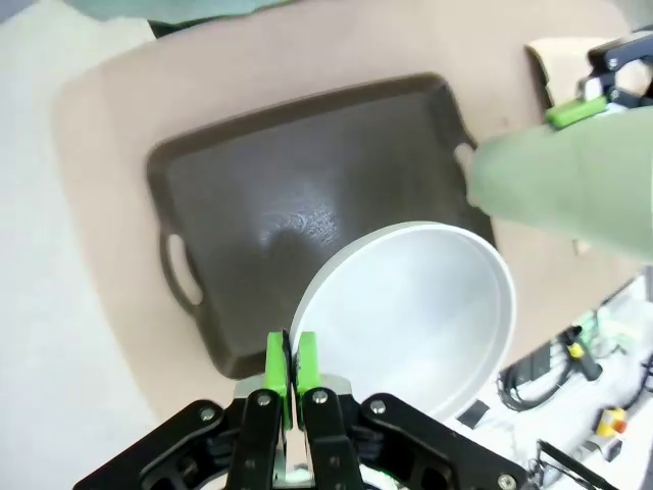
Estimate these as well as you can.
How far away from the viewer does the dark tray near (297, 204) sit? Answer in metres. About 0.434 m.
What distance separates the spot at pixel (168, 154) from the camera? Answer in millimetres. Looks like 395 mm.
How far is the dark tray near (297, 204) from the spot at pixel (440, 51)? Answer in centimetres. Best guess: 30.5 cm.
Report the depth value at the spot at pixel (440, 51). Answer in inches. Close to 17.9 in.
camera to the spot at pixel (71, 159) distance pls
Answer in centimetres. 38.4 cm.
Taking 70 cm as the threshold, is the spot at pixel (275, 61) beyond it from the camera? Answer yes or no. No.
